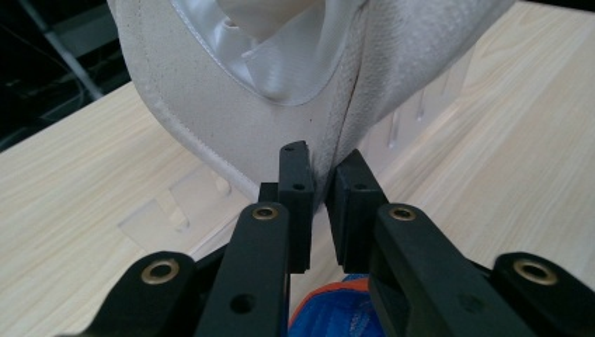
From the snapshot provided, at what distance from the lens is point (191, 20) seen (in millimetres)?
154

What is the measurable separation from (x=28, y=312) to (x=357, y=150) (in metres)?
0.275

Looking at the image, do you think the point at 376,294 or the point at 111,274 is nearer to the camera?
the point at 376,294

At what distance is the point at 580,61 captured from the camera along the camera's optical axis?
1.036ft

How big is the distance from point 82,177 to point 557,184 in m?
0.428

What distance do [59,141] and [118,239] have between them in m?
0.186

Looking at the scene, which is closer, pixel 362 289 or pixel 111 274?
pixel 362 289

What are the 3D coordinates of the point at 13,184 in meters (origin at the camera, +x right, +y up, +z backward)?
(-0.299, -0.017, -0.318)

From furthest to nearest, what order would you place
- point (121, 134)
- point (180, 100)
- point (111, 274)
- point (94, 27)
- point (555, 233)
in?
point (94, 27), point (121, 134), point (111, 274), point (555, 233), point (180, 100)

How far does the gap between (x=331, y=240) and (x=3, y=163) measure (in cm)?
38.0

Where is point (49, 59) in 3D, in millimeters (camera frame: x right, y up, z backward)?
(-1139, 501, -1388)

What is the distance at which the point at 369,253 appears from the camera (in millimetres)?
86

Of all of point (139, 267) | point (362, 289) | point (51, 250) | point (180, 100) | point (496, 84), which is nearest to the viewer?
point (139, 267)

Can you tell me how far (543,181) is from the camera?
234 millimetres

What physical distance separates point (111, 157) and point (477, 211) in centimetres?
35.0

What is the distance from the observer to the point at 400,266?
63 millimetres

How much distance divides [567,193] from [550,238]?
4.5cm

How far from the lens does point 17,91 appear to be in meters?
1.359

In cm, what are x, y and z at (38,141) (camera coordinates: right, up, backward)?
(-30.9, 3.3, -36.1)

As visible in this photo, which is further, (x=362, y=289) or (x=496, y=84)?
(x=496, y=84)

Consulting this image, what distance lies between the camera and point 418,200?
0.239 metres

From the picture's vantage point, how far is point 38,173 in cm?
32.3

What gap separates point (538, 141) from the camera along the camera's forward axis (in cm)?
26.0
